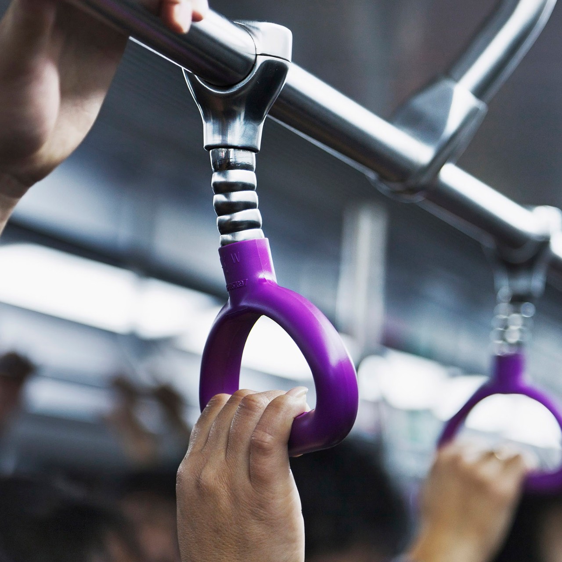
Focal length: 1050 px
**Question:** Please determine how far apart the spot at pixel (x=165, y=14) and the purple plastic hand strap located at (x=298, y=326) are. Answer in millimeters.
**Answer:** I'd say 227 millimeters.

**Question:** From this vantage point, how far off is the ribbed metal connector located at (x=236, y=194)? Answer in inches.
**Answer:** The camera is 30.3 inches from the ribbed metal connector located at (x=236, y=194).

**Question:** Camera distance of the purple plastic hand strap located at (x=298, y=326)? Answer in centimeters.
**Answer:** Approximately 73.0 centimeters.

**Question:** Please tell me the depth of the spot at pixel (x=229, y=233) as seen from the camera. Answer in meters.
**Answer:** Depth: 0.782 meters.

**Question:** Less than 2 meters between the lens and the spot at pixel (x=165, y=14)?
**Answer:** Yes

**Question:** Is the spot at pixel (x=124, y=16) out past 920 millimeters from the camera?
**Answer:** No

